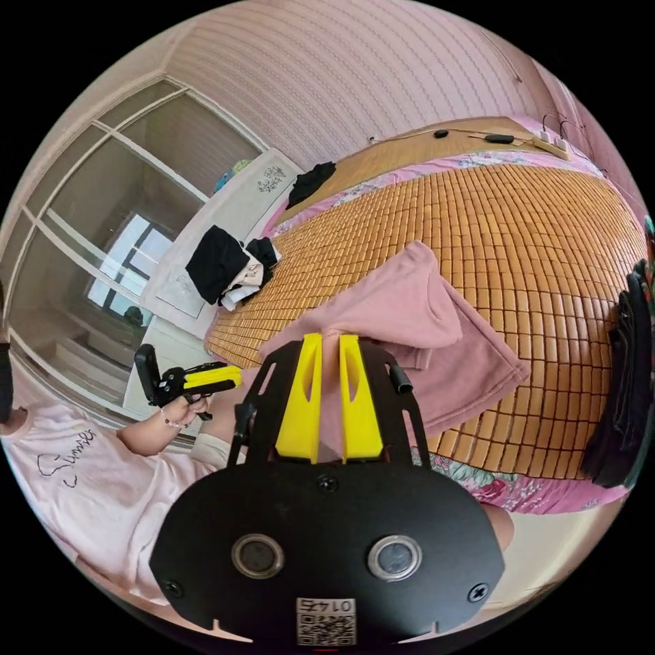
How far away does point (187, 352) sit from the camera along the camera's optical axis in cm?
113.1

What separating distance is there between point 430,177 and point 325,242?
469 mm

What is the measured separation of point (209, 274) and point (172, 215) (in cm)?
102.3

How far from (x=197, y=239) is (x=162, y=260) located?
11.26 inches

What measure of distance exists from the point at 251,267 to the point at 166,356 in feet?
3.13

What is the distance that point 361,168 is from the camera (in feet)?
2.91

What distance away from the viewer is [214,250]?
671mm

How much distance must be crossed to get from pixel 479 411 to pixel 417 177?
77.7 centimetres

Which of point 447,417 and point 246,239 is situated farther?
point 246,239

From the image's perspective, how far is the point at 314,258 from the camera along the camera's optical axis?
2.164ft

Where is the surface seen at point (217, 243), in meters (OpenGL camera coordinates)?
(-0.467, 0.379, -0.673)

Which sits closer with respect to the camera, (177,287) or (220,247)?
(220,247)

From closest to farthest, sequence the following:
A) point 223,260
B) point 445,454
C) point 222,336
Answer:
point 445,454
point 223,260
point 222,336

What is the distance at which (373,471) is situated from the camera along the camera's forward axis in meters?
0.05

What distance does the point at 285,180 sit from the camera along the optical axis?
56.46 inches

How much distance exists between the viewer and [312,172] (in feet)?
4.26

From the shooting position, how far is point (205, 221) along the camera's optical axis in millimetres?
1089

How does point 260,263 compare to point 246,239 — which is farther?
point 246,239

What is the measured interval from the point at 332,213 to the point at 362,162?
644 millimetres

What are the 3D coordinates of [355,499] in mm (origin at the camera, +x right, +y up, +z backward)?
(7, -44, -40)

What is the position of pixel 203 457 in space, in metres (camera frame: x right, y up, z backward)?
(-0.291, -0.286, -0.335)

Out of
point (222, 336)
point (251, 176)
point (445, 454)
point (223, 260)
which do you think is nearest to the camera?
point (445, 454)

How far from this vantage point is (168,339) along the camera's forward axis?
40.85 inches
